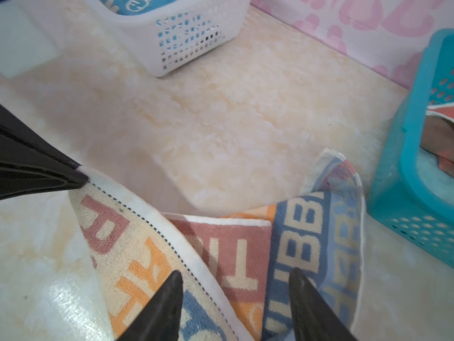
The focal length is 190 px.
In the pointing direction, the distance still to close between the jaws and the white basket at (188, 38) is 275 millimetres.
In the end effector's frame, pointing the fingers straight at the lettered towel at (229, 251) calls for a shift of 3 millimetres to the left and 63 millimetres down.
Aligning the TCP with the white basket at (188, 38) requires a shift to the left.
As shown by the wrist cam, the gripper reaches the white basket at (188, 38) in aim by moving up.
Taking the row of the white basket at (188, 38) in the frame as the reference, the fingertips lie below it.
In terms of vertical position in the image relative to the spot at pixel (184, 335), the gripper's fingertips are further up.
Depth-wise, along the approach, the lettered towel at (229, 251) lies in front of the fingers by 73 millimetres.
